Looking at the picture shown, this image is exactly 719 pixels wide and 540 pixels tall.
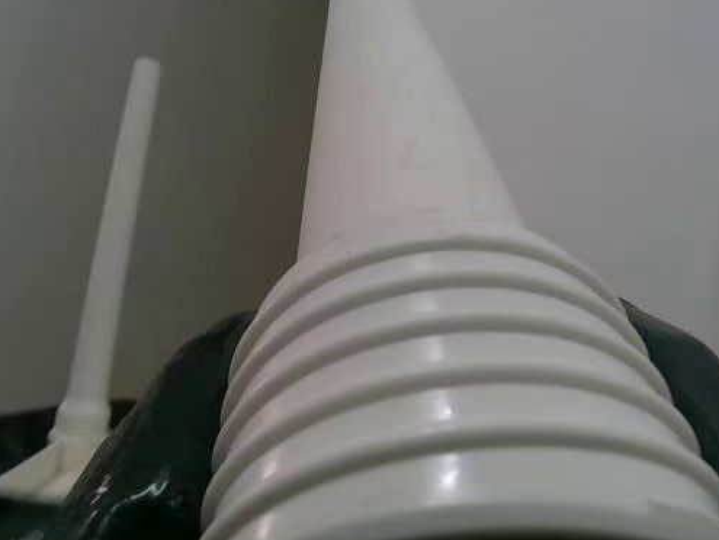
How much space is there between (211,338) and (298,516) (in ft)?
0.097

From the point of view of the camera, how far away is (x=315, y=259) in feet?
0.210

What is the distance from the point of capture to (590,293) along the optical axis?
0.062 meters

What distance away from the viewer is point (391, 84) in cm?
8.7

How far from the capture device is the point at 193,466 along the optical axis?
0.198ft

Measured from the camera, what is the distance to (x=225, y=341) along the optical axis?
0.074m

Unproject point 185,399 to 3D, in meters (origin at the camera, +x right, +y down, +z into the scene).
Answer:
(-0.020, 0.015, 0.066)

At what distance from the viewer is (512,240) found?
0.061 metres

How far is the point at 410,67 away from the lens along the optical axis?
0.298 feet

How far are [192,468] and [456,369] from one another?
2.9 centimetres

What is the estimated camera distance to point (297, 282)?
63 mm

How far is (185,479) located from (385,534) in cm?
2.2

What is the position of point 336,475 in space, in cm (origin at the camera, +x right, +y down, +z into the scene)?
(-0.2, 1.8, 5.2)

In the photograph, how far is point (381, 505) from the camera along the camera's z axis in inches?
1.94

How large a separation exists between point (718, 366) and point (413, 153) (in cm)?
4.6

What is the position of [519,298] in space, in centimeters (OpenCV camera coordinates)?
(1.6, 0.3, 5.8)
